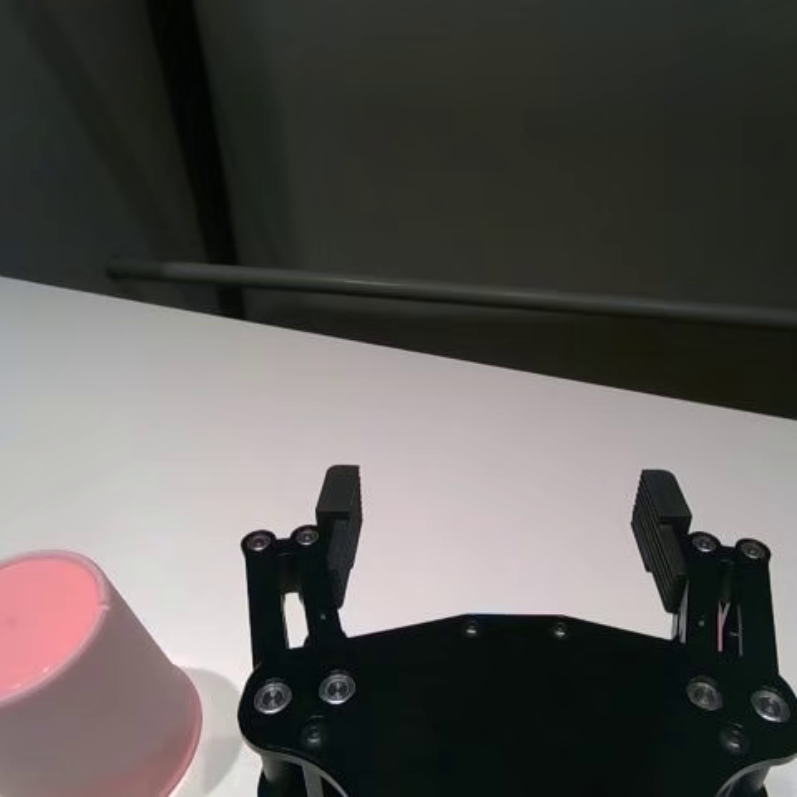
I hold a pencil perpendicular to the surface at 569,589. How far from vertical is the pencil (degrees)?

0

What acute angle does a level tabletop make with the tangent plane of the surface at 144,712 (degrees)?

84

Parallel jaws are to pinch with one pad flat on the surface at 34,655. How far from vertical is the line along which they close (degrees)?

1

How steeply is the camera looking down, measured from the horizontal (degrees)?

39

